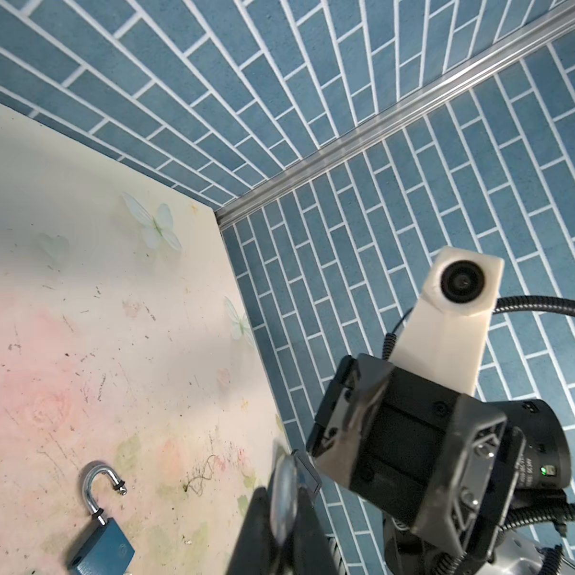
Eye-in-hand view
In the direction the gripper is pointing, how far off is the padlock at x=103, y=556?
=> 9.8cm.
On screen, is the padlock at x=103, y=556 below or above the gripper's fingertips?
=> Below.
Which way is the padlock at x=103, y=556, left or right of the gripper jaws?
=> Left.
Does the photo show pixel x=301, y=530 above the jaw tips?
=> No.
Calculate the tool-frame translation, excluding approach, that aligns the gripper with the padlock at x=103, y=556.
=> 14.5cm left, 20.3cm down.
